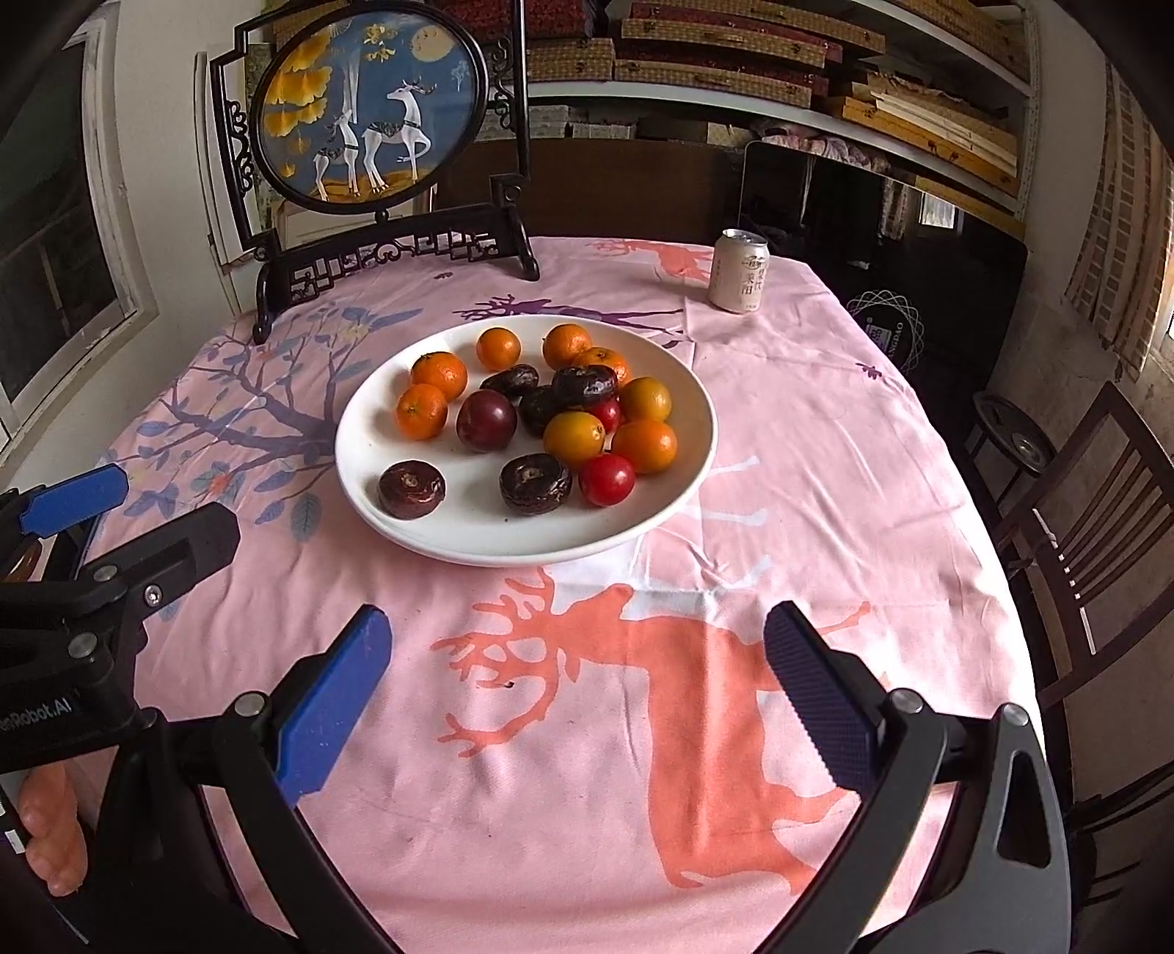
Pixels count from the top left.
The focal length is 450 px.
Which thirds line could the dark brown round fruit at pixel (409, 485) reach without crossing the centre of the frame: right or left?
left
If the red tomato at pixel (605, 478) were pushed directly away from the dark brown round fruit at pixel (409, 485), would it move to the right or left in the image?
right
